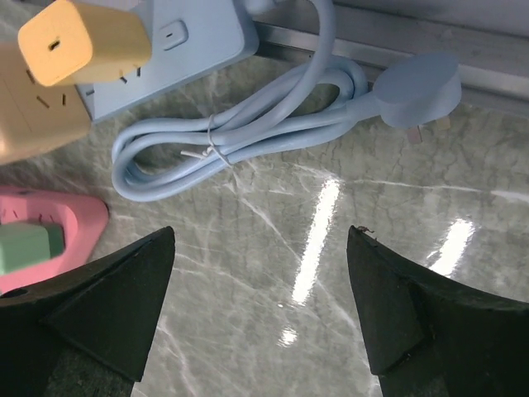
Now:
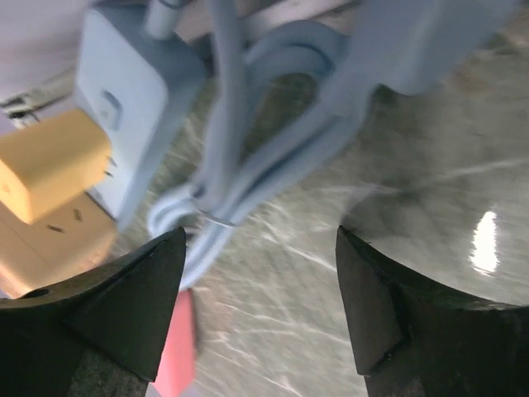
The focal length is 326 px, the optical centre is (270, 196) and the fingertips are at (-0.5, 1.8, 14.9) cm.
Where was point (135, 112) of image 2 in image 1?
[199, 46]
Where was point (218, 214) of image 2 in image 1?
[222, 151]
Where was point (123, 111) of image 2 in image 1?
[187, 40]
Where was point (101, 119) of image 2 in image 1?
[156, 35]
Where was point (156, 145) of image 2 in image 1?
[190, 78]
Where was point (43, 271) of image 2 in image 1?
[24, 135]
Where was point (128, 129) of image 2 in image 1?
[182, 56]
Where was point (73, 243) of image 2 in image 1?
[54, 123]
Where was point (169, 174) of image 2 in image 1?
[164, 106]
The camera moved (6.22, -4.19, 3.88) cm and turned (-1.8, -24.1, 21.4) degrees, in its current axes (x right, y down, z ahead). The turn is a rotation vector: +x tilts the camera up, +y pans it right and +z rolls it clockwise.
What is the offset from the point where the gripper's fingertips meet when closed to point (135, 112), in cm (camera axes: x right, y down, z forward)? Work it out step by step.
In image 1: (199, 46)
Lens distortion: small
With the camera's turn undone = (199, 46) rotated by (1.8, 24.1, -21.4) degrees = (284, 50)
Shift in x = 284 − 135 = 149 px
Pixels from centre = 284 − 270 = 14 px
Depth = (focal length × move right − pixels from centre × move ahead) ÷ shift = (326 × 6.22 − 14 × 3.88) ÷ 149 = (2027.72 − 54.32) ÷ 149 = 1973.4 ÷ 149 = 13.2 cm
Right of the camera = (x − centre x) × depth ÷ focal length = (135 − 270) × 13.2 ÷ 326 = -5.5 cm
Down from the camera = (y − centre y) × depth ÷ focal length = (112 − 196) × 13.2 ÷ 326 = -3.4 cm
Offset = (right, down, depth) − fingertips = (-5.5, -3.4, 13.2) − (-0.5, 1.8, 14.9) = (-5.0, -5.2, -1.7) cm
Between the fingers? no
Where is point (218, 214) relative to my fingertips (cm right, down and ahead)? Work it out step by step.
In image 1: (222, 151)
Lens distortion: small
With the camera's turn undone = (222, 151) rotated by (1.8, 24.1, -21.4) degrees = (343, 135)
Shift in x = 343 − 218 = 125 px
Pixels from centre = 343 − 270 = 73 px
Depth = (focal length × move right − pixels from centre × move ahead) ÷ shift = (326 × 6.22 − 73 × 3.88) ÷ 125 = (2027.72 − 283.24) ÷ 125 = 1744.48 ÷ 125 = 14.0 cm
Right of the camera = (x − centre x) × depth ÷ focal length = (218 − 270) × 14.0 ÷ 326 = -2.2 cm
Down from the camera = (y − centre y) × depth ÷ focal length = (214 − 196) × 14.0 ÷ 326 = 0.8 cm
Offset = (right, down, depth) − fingertips = (-2.2, 0.8, 14.0) − (-0.5, 1.8, 14.9) = (-1.7, -1.0, -0.9) cm
Between the fingers? maybe
